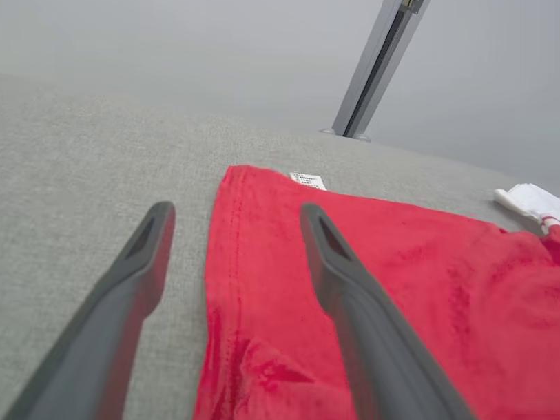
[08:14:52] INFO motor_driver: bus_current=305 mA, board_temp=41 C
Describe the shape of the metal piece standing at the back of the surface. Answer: It is a long, straight, narrow bar that leans to the right.
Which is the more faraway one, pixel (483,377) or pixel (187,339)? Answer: pixel (483,377)
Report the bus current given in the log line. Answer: The bus current is 305 mA.
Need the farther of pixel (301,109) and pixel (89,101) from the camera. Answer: pixel (301,109)
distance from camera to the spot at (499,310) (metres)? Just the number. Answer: 0.204
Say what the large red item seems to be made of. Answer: Soft fabric
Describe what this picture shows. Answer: A red cloth with a small white label lies partly rumpled on a grey surface, with two dark gripper fingers in the foreground, a metal bar behind and a bit of white material at the right.
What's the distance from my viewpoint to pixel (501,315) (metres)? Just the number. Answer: 0.202
